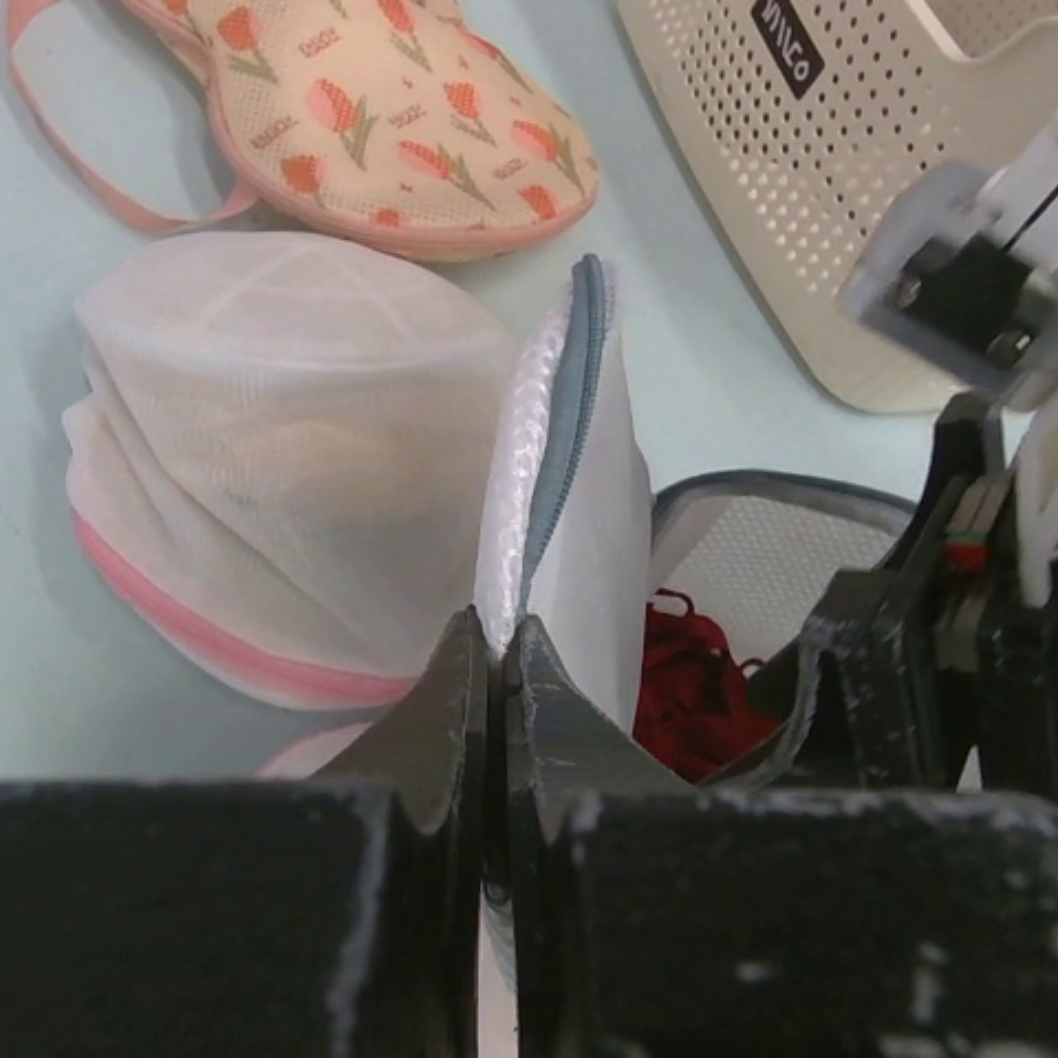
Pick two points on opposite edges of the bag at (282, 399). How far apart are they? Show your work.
Actual size ≈ 16.3 cm
Edge pixels: (230, 681), (313, 237)
Apparent size = sqrt((313 - 230)^2 + (681 - 237)^2) = 452 px
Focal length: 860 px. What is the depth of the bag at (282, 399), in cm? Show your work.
Depth = focal length * actual size / apparent size = 860 * 16.3 / 452 = 31.0 cm
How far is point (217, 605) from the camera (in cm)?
28.0
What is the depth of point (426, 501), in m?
0.32
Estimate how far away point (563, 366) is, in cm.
14.3
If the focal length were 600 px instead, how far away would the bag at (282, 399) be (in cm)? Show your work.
Depth = focal length * actual size / apparent size = 600 * 16.3 / 452 = 21.6 cm
